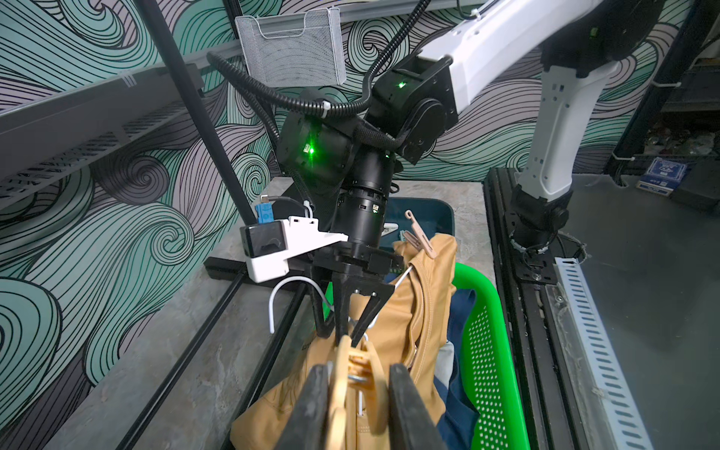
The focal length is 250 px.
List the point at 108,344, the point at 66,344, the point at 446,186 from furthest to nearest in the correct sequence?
the point at 446,186 > the point at 108,344 > the point at 66,344

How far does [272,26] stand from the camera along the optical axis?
2.070ft

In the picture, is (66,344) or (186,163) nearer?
(66,344)

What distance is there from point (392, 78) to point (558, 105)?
0.263 metres

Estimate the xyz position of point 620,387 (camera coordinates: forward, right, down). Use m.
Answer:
(0.358, 0.378, 0.210)

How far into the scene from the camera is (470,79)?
0.233m

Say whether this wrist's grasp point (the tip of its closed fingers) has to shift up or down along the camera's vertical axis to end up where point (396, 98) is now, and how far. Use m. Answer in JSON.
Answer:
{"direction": "up", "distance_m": 0.161}

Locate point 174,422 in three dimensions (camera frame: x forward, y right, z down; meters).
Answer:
(0.404, -0.290, 0.289)

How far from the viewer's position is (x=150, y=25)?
281mm

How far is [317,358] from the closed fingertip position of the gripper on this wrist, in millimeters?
217

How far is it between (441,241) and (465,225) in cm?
25.0

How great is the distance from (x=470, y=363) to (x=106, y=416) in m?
0.607

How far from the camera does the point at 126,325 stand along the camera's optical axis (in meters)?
0.530

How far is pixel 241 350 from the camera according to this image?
47.7 centimetres

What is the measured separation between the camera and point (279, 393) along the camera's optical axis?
12.04 inches

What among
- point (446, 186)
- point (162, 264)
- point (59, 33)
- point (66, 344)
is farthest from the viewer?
point (446, 186)

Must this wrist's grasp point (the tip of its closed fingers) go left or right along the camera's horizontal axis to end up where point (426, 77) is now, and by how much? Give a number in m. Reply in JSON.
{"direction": "right", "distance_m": 0.061}

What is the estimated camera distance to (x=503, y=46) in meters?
0.234

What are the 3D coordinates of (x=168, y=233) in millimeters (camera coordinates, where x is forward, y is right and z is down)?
(601, -446, 8)

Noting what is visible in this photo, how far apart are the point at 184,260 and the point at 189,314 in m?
0.154

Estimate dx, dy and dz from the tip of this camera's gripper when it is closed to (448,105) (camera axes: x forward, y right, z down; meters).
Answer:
(0.139, 0.087, -0.158)

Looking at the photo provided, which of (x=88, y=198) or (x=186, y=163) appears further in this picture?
(x=186, y=163)

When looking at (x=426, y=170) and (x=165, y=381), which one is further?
(x=426, y=170)

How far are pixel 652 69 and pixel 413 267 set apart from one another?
2.322 ft

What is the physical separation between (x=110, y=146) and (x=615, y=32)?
62.4cm

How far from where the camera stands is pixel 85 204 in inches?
18.05

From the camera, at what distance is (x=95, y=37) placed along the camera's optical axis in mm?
445
